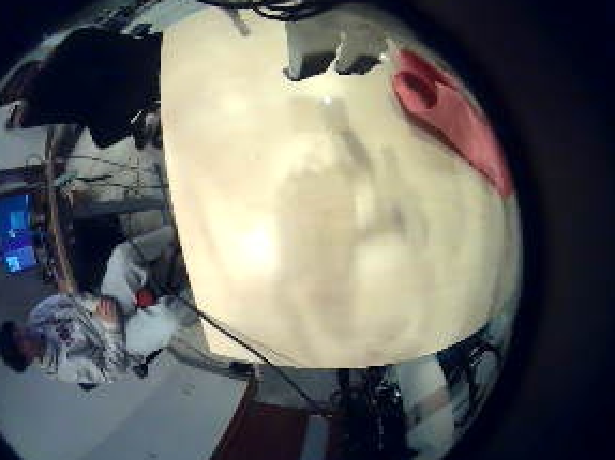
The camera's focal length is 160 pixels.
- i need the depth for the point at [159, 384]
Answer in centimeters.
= 60.9
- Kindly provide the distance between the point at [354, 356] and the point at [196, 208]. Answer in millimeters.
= 323
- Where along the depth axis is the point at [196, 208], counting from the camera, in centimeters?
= 17.8
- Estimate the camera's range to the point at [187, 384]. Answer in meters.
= 0.782
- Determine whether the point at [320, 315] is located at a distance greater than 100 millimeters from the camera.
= yes
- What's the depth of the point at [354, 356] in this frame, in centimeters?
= 21.5
